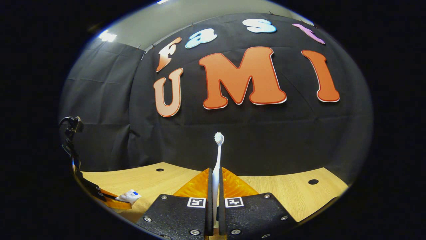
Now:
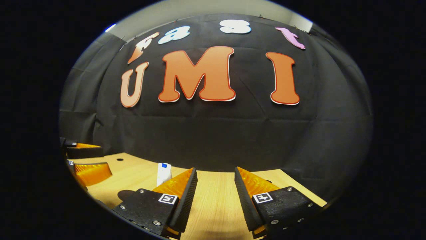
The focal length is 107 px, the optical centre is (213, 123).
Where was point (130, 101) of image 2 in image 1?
[169, 110]
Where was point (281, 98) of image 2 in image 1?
[326, 96]
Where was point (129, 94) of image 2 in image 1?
[167, 103]
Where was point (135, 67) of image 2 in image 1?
[167, 74]
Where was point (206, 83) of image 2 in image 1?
[255, 85]
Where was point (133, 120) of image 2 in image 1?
[175, 129]
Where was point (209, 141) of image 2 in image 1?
[263, 146]
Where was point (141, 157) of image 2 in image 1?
[184, 166]
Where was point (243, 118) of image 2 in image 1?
[296, 119]
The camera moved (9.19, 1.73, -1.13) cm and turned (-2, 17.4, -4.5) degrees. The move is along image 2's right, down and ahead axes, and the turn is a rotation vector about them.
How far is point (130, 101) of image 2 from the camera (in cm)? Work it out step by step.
Match in image 1: (169, 110)
Lens distortion: too large to triangulate
Estimated depth ≈ 52.8 cm
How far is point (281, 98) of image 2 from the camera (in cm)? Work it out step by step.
Match in image 1: (326, 96)
Lens distortion: too large to triangulate
Estimated depth ≈ 37.9 cm
